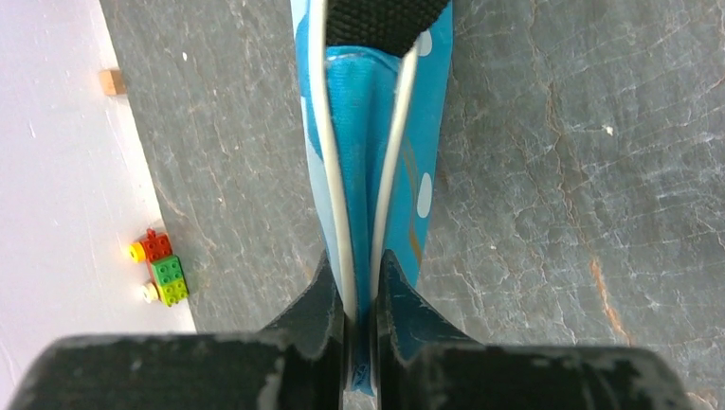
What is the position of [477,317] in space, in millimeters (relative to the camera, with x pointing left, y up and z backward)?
(-89, -88, -316)

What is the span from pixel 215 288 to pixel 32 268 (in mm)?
209

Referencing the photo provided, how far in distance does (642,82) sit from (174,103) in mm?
444

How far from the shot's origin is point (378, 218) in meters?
0.096

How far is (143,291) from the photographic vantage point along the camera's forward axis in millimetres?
596

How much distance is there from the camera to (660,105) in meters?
0.206

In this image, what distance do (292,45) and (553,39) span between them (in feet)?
0.669

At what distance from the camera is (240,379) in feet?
0.104

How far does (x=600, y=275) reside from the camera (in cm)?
25.1

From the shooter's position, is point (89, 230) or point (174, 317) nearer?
point (89, 230)

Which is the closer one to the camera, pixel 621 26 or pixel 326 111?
pixel 326 111

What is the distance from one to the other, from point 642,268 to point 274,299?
36.5 centimetres

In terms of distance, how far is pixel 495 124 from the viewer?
0.260 metres

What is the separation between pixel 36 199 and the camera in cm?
49.0

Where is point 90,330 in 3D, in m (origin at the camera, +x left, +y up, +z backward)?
(0.363, -0.168, -0.548)

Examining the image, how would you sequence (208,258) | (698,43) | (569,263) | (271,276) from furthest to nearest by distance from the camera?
1. (208,258)
2. (271,276)
3. (569,263)
4. (698,43)

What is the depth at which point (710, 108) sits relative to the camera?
195mm

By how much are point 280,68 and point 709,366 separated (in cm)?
36.5

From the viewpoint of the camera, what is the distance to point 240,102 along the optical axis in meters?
0.400

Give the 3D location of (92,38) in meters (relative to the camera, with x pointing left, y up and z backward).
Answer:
(0.340, 0.210, -0.517)

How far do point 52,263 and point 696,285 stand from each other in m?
0.636

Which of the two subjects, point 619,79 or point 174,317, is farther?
point 174,317

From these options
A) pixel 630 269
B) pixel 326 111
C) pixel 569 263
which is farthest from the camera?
pixel 569 263
